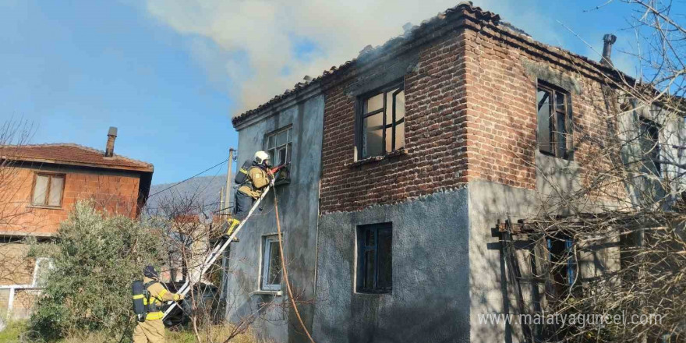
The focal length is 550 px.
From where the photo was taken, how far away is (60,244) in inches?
539

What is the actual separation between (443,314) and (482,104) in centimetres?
326

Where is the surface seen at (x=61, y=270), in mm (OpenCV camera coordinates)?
(-6711, 2355, 13211)

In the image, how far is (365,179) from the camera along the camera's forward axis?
32.8 feet

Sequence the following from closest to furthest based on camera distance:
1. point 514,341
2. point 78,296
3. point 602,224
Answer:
point 602,224, point 514,341, point 78,296

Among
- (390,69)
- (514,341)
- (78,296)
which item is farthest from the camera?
(78,296)

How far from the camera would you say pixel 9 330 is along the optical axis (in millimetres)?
13945

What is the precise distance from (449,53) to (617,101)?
3.21 metres

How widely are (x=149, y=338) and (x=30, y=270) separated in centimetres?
965

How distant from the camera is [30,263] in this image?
57.6 feet

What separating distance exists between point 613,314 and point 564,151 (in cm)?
367

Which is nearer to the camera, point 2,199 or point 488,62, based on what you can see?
point 488,62

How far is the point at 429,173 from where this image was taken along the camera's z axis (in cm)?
875

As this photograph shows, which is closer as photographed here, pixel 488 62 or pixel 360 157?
pixel 488 62

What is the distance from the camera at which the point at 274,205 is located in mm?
12508

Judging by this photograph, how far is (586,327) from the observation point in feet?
24.2

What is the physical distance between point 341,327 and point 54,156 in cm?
1501

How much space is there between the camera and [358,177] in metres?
10.2

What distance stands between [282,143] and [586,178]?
6960 mm

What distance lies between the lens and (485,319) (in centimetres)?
776

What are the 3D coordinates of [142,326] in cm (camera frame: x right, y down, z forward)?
(-351, 271, 969)

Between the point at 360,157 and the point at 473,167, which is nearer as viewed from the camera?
the point at 473,167

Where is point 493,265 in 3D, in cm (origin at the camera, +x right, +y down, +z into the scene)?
(221, 138, 810)
